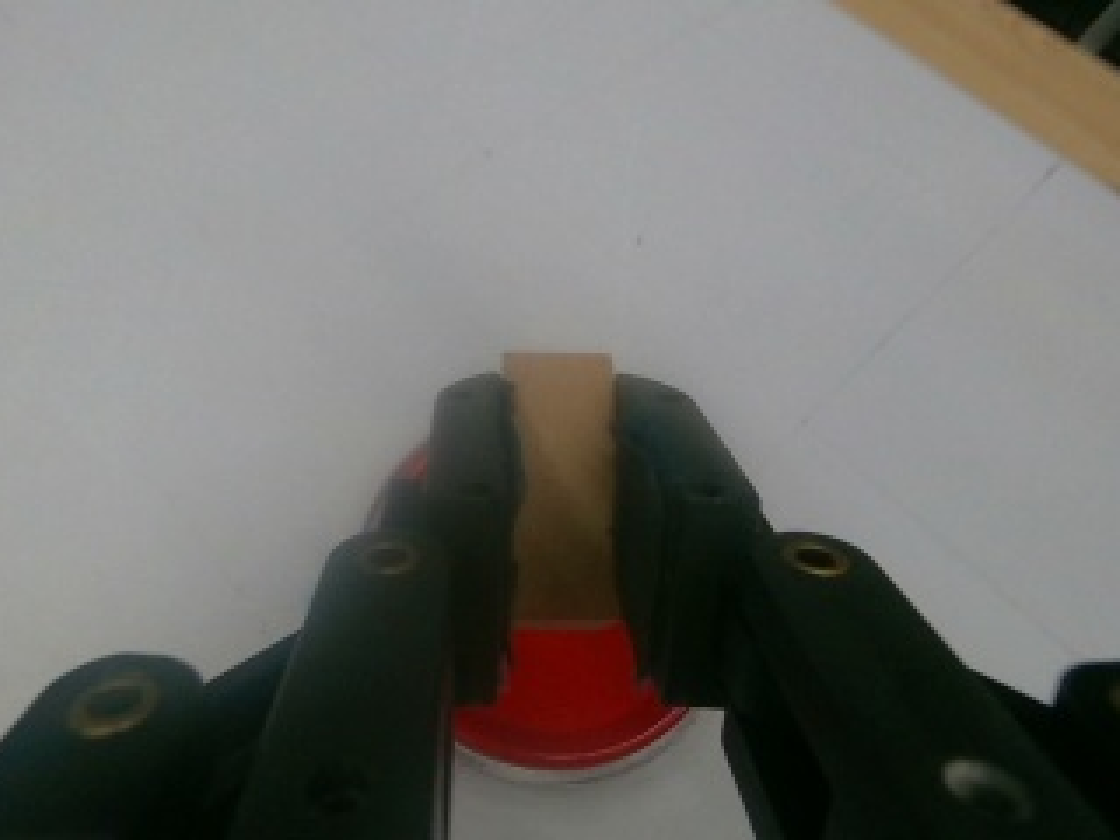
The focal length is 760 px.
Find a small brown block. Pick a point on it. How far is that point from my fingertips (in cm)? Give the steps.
Where the fingertips would meet: at (555, 463), depth: about 11.2 cm
Small brown block: at (561, 383), depth: about 10.8 cm
Ahead = object depth - fingertip depth = 10.8 - 11.2 = -0.4 cm
Right of the fingertips: about 0.1 cm
Down from the fingertips: about -1.2 cm
Distance = sqrt(ahead^2 + right^2 + down^2) = sqrt((-0.4)^2 + 0.1^2 + (-1.2)^2) = 1.3 cm
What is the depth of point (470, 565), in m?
0.079
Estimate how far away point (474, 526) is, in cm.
7.9
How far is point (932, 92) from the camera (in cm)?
26.5
